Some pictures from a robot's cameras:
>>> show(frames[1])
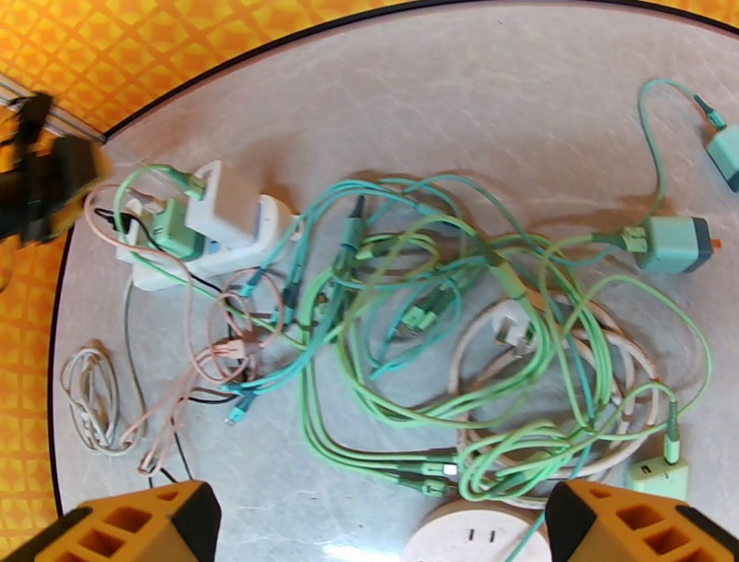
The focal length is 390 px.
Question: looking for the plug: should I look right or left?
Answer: right

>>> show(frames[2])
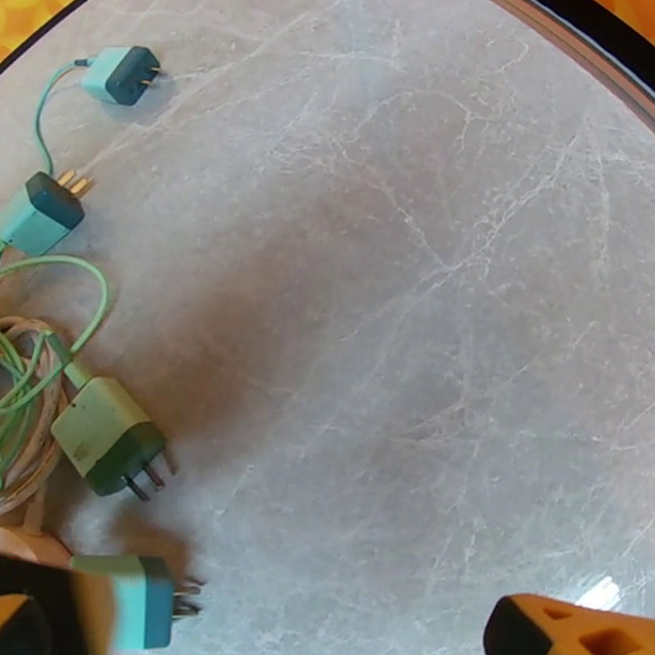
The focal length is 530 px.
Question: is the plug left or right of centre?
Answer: left

